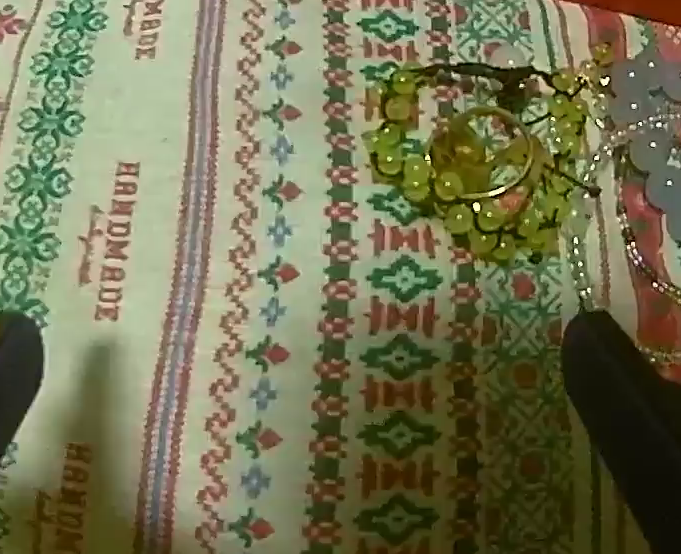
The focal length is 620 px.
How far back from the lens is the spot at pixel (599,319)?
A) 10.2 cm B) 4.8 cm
A

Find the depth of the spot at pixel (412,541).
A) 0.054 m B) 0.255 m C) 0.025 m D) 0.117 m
D

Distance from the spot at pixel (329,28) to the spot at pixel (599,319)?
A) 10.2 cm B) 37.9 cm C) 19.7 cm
A

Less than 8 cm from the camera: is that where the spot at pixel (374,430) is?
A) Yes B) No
B

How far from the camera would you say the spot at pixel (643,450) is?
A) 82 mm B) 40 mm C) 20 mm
A

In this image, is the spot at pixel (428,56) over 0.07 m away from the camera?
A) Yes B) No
A

